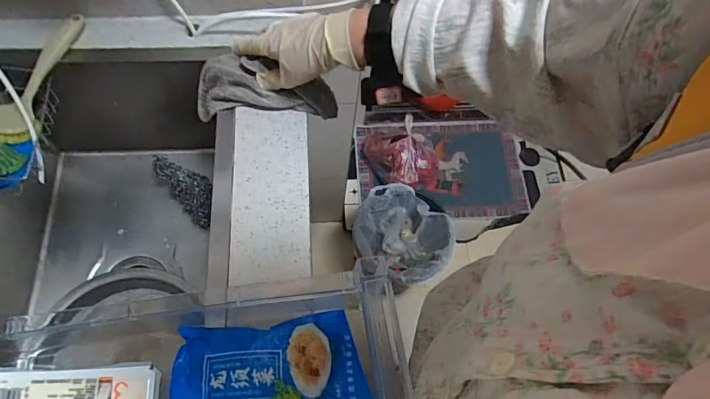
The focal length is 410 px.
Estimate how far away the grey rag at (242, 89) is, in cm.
56.6
